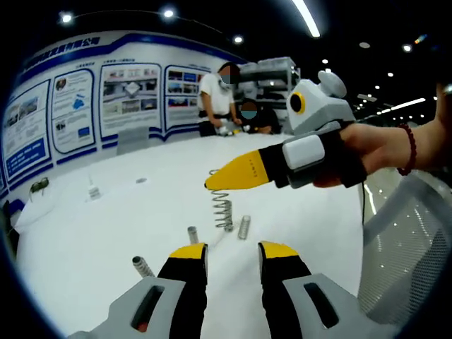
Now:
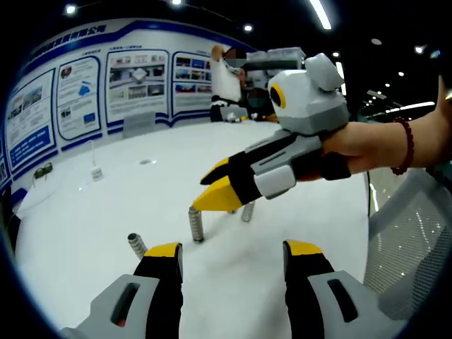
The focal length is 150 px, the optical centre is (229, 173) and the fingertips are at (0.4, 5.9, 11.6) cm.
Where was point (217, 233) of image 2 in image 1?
[217, 251]
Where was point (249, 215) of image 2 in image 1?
[245, 232]
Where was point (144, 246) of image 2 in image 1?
[148, 269]
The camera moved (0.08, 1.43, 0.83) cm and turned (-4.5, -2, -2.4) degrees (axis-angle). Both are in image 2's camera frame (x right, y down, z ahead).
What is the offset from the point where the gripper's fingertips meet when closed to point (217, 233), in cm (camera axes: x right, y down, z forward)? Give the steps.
In image 1: (217, 251)
Lens distortion: small
With the camera's turn undone = (217, 251) rotated by (4.5, 2, 2.4) degrees = (220, 236)
Parallax in x = 220 - 217 = 3 px, too small to triangulate
Estimated depth ≈ 20.5 cm
Right of the camera ≈ -1.7 cm
Down from the camera ≈ 8.8 cm
From the fingertips = (right, down, depth) - fingertips = (-1.7, 8.8, 20.5) - (0.4, 5.9, 11.6) = (-2.1, 2.9, 8.9) cm
Between the fingers? no
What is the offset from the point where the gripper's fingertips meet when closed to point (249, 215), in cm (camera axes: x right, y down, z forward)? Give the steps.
In image 1: (245, 232)
Lens distortion: small
With the camera's turn undone = (245, 232) rotated by (4.5, 2, 2.4) degrees = (248, 220)
Parallax in y = 220 - 215 = 5 px, too small to triangulate
Estimated depth ≈ 23.5 cm
Right of the camera ≈ 3.2 cm
Down from the camera ≈ 6.8 cm
From the fingertips = (right, down, depth) - fingertips = (3.2, 6.8, 23.5) - (0.4, 5.9, 11.6) = (2.8, 0.9, 11.9) cm
Between the fingers? no
